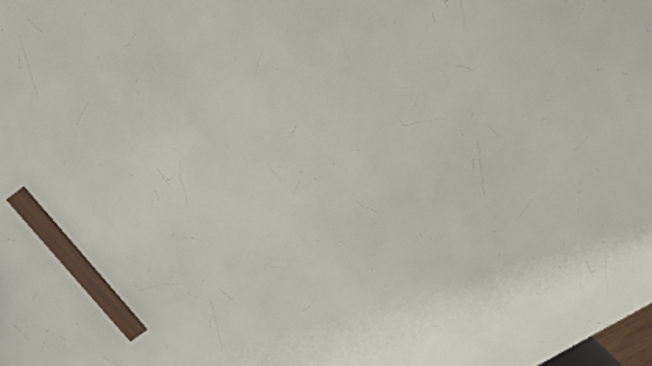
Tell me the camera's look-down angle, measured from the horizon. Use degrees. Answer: 78 deg.
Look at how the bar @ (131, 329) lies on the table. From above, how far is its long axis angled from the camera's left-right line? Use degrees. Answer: 55 deg.
